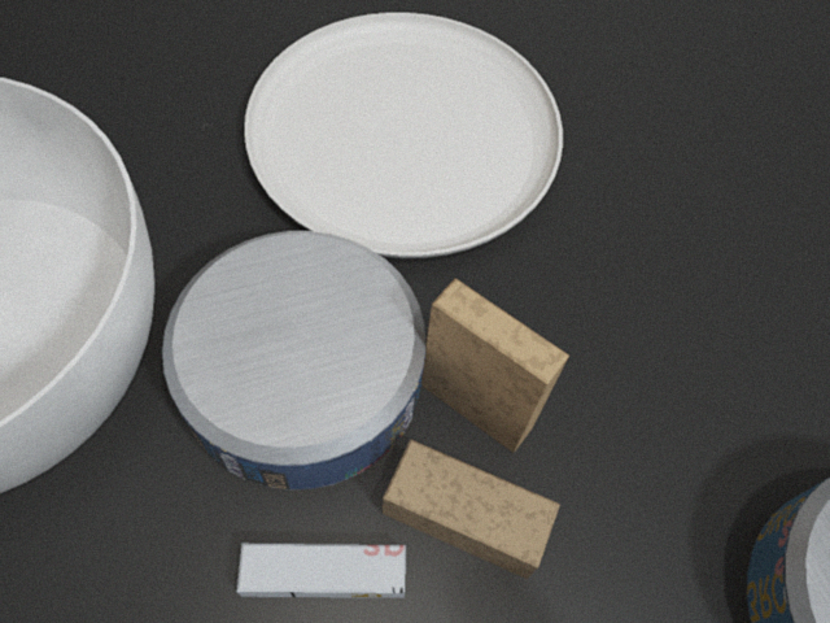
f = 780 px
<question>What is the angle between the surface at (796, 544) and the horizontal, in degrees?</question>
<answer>45</answer>
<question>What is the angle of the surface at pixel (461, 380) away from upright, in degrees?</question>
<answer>0</answer>
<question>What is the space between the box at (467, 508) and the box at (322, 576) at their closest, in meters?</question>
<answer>0.008</answer>
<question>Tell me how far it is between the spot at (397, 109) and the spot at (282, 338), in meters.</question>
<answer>0.139</answer>
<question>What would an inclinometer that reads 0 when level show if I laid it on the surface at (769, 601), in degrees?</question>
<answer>90</answer>
